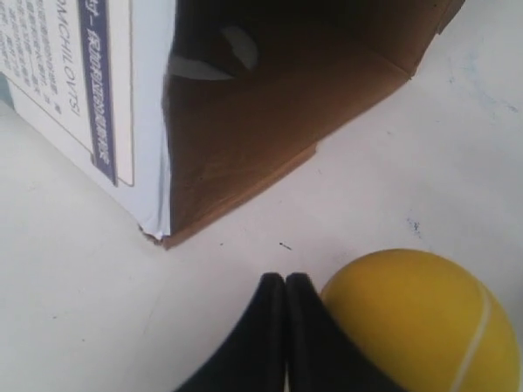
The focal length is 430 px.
Is the box at <185, 104> positioned to the left or right of the gripper in this frame? Answer: To reach the box at <185, 104>, the hand has to go left.
How far in front of the tool tip does the box at <185, 104> sit along the gripper's axis, ignoring sideways offset? Answer: Measured along the approach axis, the fingertips are short of the box at <185, 104> by 12 cm.
